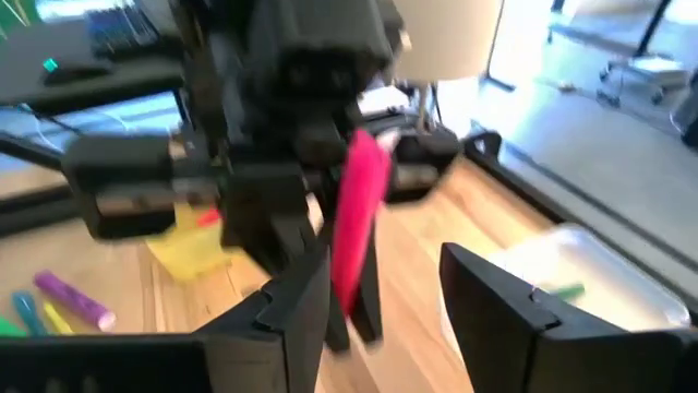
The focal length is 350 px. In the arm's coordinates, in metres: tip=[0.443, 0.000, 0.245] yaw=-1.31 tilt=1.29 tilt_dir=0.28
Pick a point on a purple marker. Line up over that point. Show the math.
Purple marker: at (76, 300)
Spot straight below the gripper: below the image
Offset right in the image ≈ -0.325 m
Offset up in the image ≈ 0.153 m
Image right, in the arm's axes = (cos(yaw), sin(yaw)) = (cos(-1.31), sin(-1.31)) = (0.258, -0.966)
Image up, in the arm's axes = (-sin(yaw), cos(yaw)) = (0.966, 0.258)
Move = offset right · image right + offset up · image up = -0.325 · (0.258, -0.966) + 0.153 · (0.966, 0.258) = (0.064, 0.353) m
Target = tip + move = (0.443, 0.000) + (0.064, 0.353) = (0.507, 0.353) m
Distance to move = √(0.064² + 0.353²) = 0.359 m
Lined up already (within 0.02 m)? 0.359 ≥ 0.02, so no
